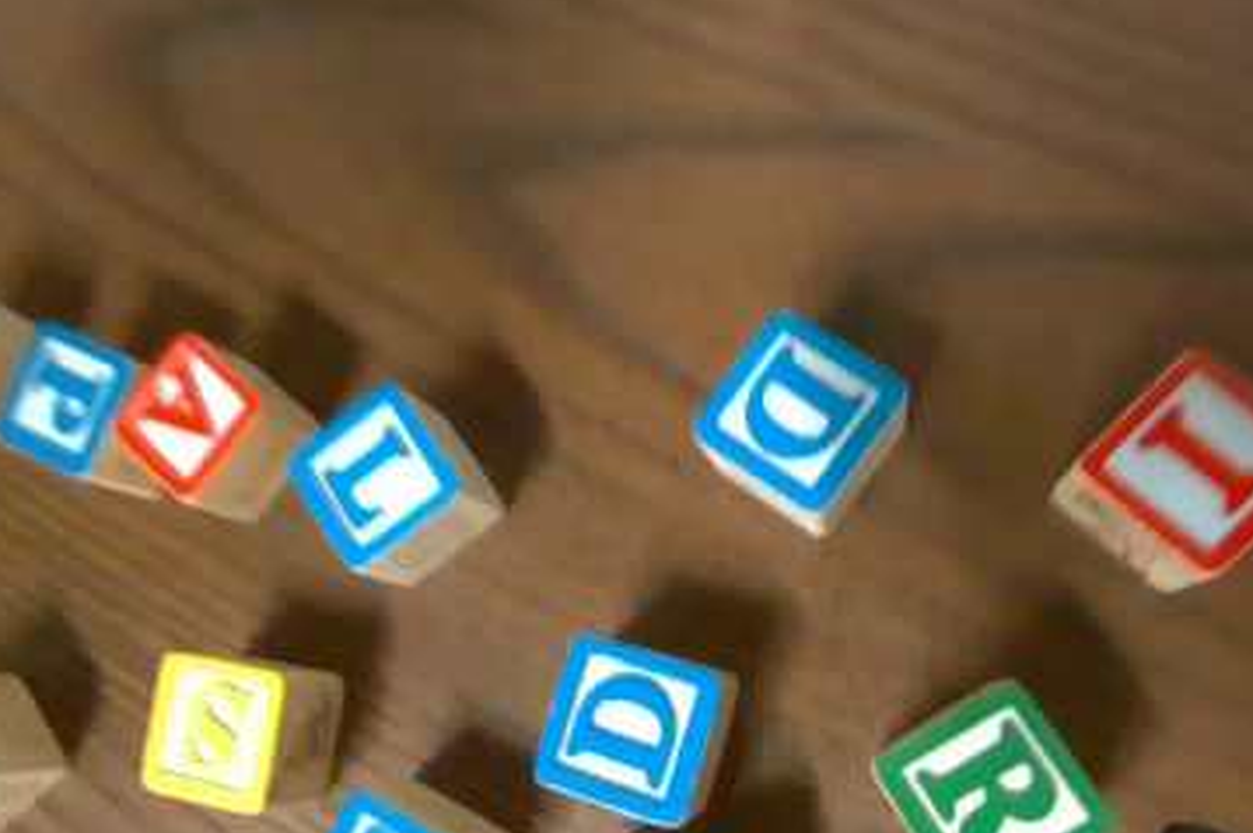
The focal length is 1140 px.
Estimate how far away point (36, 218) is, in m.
0.315
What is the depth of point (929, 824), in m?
0.199
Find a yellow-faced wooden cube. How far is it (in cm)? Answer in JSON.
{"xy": [239, 750], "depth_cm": 24.1}
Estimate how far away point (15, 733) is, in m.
0.279
